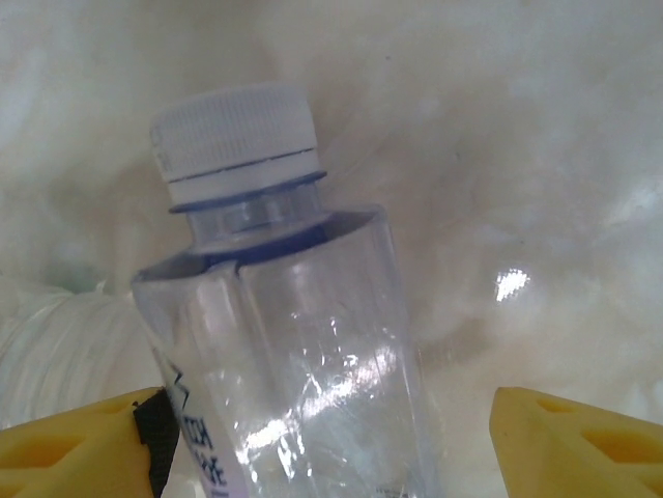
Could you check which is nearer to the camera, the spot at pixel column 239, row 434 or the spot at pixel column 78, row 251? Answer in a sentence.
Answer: The spot at pixel column 239, row 434 and the spot at pixel column 78, row 251 differ in depth, and the closer of them is the spot at pixel column 239, row 434.
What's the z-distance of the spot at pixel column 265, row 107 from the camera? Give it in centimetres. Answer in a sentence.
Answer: The camera is separated from the spot at pixel column 265, row 107 by 7.3 cm.
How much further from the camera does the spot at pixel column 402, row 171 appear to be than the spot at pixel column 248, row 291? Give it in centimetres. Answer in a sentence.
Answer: Along the optical axis, the spot at pixel column 402, row 171 is offset behind the spot at pixel column 248, row 291 by 3.7 cm.
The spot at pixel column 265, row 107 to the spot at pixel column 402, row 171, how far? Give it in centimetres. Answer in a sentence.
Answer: A string stretched from the spot at pixel column 265, row 107 to the spot at pixel column 402, row 171 would measure 4.8 cm.
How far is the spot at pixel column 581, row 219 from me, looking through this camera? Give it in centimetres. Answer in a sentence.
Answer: In this image, the depth of the spot at pixel column 581, row 219 is roughly 11.0 cm.
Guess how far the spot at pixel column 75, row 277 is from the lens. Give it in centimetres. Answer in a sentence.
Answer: The z-distance from the camera to the spot at pixel column 75, row 277 is 12.6 cm.
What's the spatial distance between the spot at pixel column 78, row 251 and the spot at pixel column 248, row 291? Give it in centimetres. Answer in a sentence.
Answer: The direct distance between the spot at pixel column 78, row 251 and the spot at pixel column 248, row 291 works out to 8.0 cm.
